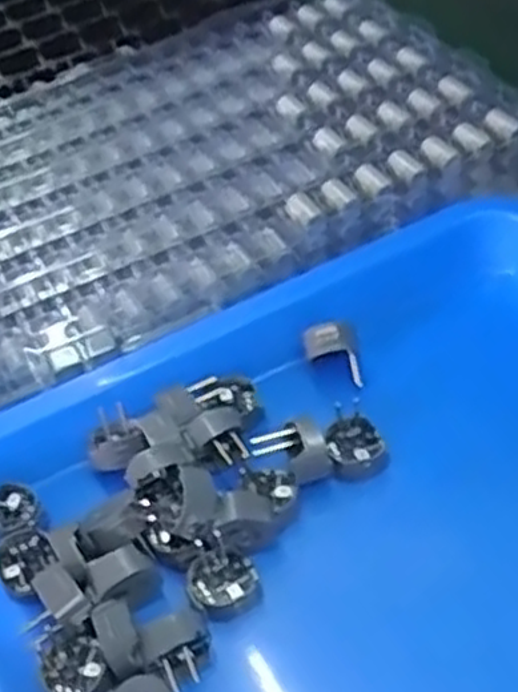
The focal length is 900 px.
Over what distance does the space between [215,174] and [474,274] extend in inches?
6.07

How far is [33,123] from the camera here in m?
0.555

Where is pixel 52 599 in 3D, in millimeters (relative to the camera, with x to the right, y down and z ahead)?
(-79, 97, 335)

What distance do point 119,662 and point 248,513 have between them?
7.6cm

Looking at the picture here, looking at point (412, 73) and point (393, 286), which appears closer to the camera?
point (393, 286)

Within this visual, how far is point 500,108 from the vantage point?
0.493 m

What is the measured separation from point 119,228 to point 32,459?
139mm

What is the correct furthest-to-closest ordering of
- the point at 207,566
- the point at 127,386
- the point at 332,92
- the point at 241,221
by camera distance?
the point at 332,92 → the point at 241,221 → the point at 127,386 → the point at 207,566

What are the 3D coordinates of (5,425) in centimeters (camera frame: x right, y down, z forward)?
(-11.3, 3.5, 39.5)

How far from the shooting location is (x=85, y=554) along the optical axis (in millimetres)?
354

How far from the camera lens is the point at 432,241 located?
17.34 inches

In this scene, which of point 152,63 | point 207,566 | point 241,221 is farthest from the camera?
point 152,63

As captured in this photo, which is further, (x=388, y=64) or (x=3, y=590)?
(x=388, y=64)

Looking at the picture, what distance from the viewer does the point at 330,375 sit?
1.389 ft

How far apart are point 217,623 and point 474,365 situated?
6.97 inches

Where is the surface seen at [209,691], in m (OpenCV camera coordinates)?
(-0.018, 0.128, 0.323)

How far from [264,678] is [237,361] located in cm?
14.9

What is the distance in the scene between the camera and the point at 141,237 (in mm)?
464

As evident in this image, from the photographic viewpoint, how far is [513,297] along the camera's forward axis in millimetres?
429

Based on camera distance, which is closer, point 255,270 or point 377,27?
point 255,270

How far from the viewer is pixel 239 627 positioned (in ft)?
1.121

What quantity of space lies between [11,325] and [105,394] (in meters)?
0.066

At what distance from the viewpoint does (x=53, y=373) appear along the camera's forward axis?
1.357 feet
